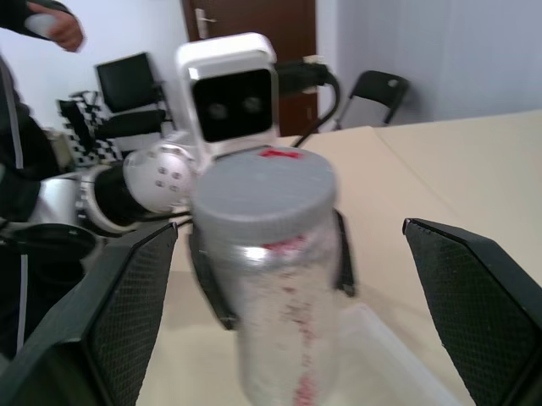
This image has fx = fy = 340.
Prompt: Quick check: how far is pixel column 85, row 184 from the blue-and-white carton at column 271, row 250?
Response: This image doesn't seem to have a blue-and-white carton in it.

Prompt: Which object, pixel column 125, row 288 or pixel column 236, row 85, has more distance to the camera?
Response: Pixel column 236, row 85

